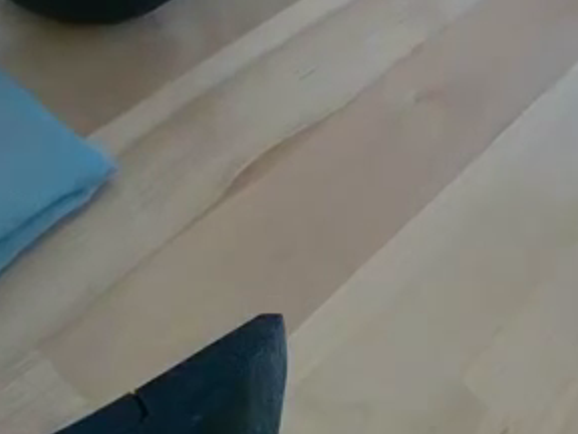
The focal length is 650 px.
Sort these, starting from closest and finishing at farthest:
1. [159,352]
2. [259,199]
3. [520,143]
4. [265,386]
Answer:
[265,386] → [159,352] → [259,199] → [520,143]

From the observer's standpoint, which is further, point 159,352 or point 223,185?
point 223,185

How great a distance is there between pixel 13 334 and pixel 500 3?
0.772 ft

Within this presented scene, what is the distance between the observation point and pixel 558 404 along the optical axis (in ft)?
0.67

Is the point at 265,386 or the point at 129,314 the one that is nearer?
the point at 265,386

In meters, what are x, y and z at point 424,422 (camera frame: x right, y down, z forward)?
(0.043, 0.065, 0.199)

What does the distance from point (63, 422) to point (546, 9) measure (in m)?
0.26

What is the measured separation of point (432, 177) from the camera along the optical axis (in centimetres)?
24.0

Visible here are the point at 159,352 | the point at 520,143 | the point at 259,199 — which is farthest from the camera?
the point at 520,143

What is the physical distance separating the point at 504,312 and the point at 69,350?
140 mm

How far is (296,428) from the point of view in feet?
0.64

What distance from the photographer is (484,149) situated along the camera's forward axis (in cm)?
24.8

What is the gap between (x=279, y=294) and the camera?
21.4 cm

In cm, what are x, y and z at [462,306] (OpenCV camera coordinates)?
(6.0, 3.1, 21.8)

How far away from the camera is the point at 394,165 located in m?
0.24

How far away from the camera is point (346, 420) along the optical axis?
0.20 meters

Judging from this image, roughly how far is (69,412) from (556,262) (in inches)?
6.67

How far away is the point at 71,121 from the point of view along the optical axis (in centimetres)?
23.5

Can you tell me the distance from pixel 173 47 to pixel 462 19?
12.3cm

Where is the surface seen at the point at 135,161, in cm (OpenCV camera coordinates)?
(-5.1, -1.9, 23.1)

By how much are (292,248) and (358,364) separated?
4.5 cm

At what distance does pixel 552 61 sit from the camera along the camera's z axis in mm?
273

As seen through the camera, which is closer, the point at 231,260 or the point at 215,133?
the point at 231,260
